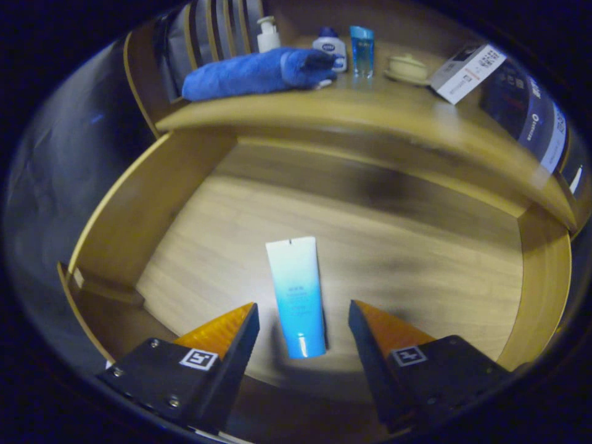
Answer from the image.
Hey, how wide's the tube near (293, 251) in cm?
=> about 3.9cm
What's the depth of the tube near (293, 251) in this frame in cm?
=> about 19.4cm
